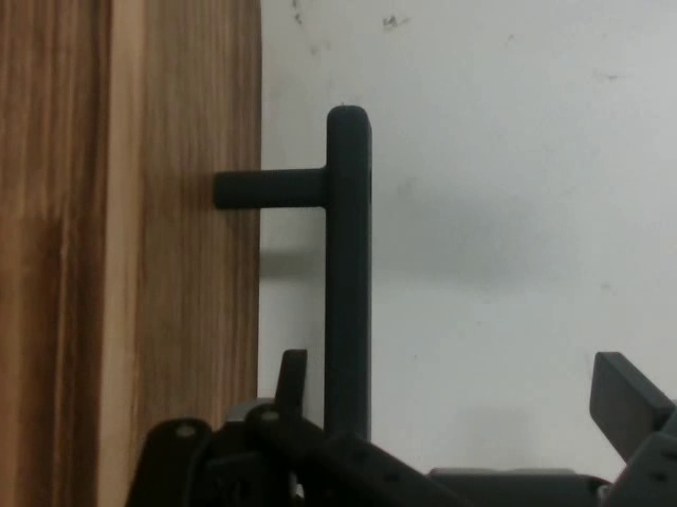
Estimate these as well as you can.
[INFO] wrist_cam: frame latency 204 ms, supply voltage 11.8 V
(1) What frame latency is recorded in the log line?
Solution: The recorded frame latency is 204 ms.
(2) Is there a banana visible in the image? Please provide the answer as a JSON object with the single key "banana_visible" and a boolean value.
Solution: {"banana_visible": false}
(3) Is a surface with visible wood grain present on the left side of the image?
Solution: Yes, a surface with visible wood grain is present on the left side.
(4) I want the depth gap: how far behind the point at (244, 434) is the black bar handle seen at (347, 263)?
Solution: Estimated 9.6 cm.
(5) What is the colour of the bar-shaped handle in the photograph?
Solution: Black
